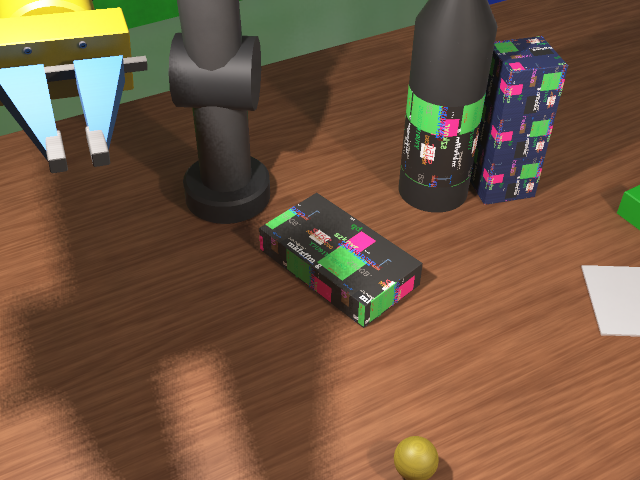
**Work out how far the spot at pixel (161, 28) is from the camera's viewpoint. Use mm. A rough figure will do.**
The depth is 3146 millimeters.

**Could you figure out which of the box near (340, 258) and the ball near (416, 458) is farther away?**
the box

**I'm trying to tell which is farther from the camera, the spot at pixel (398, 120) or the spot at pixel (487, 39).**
The spot at pixel (398, 120) is further.

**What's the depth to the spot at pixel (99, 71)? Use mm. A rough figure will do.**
The depth is 511 millimeters.

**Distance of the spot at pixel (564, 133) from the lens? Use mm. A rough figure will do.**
The camera is 1108 millimeters from the spot at pixel (564, 133).

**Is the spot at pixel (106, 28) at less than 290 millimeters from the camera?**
Nope

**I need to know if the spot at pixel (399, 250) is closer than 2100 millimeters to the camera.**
Yep

